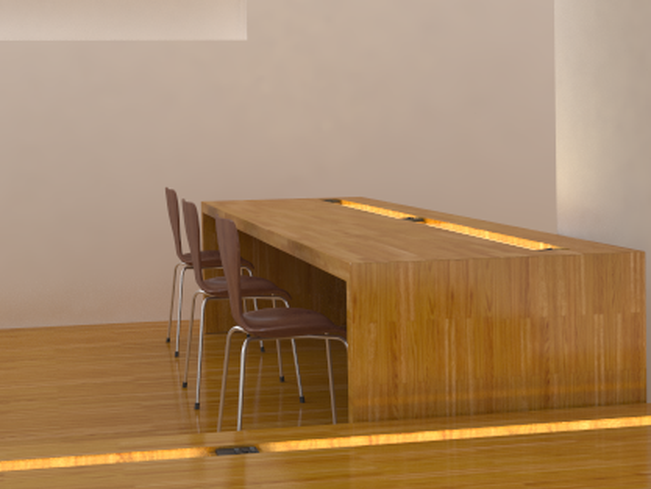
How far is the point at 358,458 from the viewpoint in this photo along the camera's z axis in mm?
2955

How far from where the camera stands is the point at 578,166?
3.98 metres

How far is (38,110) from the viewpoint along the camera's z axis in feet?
22.0

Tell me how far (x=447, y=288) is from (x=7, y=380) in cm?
251

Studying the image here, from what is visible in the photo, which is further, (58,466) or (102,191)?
(102,191)

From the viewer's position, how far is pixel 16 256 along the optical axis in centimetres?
673

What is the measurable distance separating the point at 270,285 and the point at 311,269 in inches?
57.9

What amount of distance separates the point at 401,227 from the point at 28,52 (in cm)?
289

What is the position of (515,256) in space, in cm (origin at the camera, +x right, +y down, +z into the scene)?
(47, 3, 339)

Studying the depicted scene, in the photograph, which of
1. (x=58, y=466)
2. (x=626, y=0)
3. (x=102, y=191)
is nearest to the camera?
(x=58, y=466)

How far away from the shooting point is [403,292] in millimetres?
3335

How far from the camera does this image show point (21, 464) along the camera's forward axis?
3.02 m

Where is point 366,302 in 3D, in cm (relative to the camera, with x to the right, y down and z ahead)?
(10, 14, 332)

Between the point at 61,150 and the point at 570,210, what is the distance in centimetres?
338

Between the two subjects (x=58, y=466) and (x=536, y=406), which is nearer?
(x=58, y=466)

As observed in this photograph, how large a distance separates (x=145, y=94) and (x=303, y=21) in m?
0.87

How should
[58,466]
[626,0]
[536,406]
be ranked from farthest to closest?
[626,0], [536,406], [58,466]

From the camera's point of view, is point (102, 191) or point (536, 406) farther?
point (102, 191)

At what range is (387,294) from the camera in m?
3.33

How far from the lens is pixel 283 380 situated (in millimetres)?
5149

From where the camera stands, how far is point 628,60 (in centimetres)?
387

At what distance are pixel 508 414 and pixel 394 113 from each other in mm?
3842

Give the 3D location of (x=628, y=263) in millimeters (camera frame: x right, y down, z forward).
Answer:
(758, 47, 3444)
